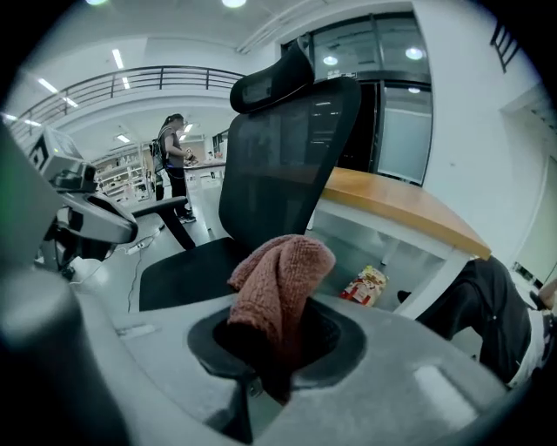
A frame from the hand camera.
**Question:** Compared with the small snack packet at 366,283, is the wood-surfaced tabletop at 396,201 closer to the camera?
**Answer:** yes

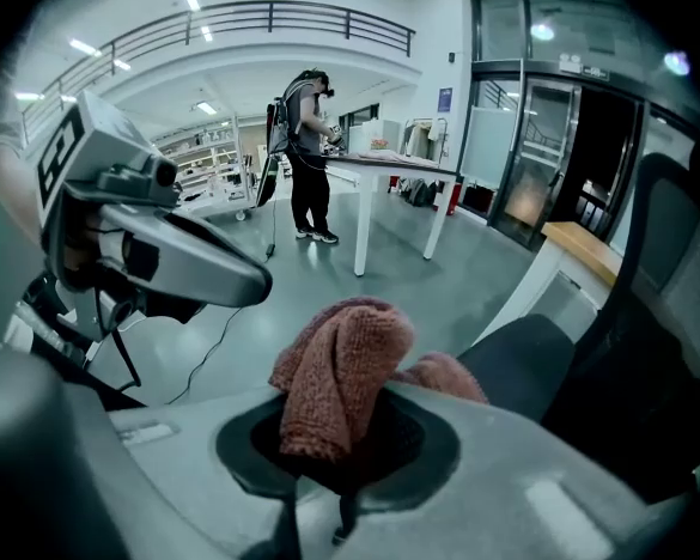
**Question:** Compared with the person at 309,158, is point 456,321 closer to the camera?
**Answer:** yes

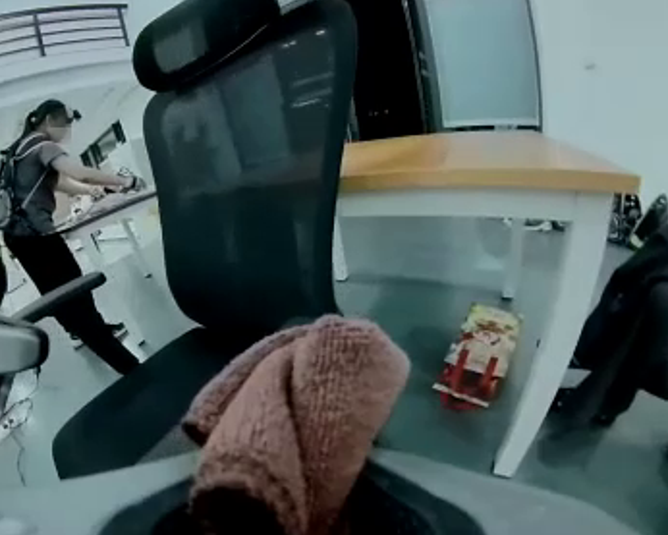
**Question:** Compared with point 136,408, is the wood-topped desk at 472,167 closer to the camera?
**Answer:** yes

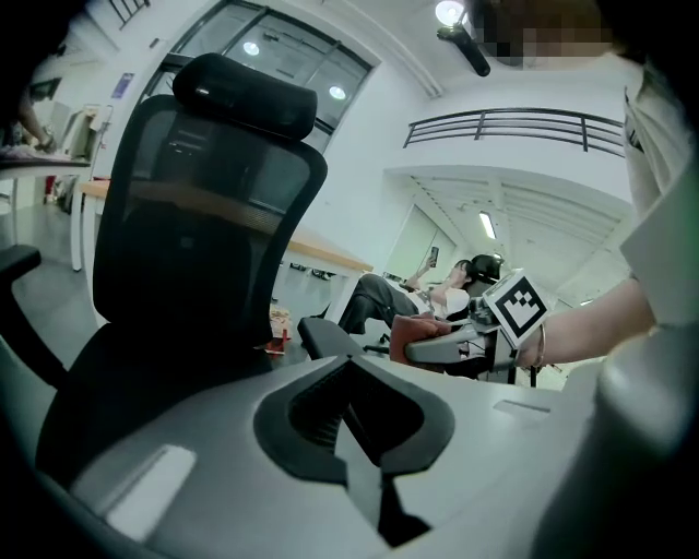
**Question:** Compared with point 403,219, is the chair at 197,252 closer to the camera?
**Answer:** yes

